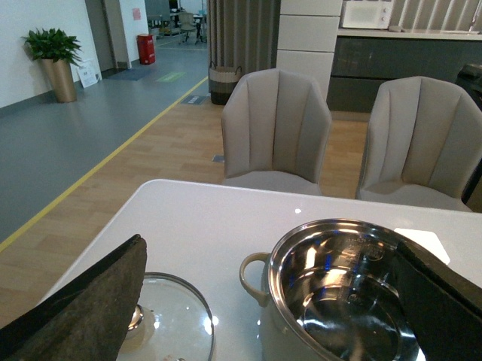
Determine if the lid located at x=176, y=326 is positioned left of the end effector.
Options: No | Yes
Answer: Yes
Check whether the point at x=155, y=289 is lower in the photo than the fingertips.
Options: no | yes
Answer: yes
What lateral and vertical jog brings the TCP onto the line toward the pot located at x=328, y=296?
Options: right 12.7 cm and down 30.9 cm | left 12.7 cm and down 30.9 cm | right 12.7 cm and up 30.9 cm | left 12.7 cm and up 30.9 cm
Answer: right 12.7 cm and down 30.9 cm
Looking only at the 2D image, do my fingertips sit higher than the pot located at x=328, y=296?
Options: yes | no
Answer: yes
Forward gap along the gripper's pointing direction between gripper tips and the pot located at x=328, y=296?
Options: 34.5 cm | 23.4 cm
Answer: 23.4 cm
